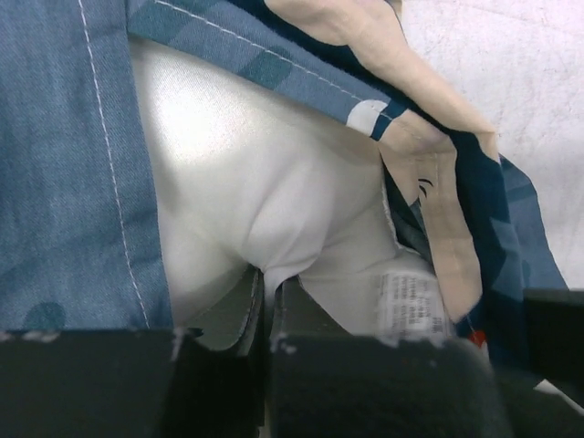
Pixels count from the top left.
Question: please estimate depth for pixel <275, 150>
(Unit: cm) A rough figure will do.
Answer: Approx. 13 cm.

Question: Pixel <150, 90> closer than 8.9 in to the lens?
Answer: Yes.

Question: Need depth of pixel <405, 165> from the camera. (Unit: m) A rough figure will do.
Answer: Approx. 0.14 m.

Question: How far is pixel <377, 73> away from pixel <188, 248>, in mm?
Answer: Approx. 87 mm.

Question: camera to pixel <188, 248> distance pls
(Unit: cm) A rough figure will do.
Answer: Approx. 13 cm.

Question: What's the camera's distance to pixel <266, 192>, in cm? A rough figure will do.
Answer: Approx. 13 cm.

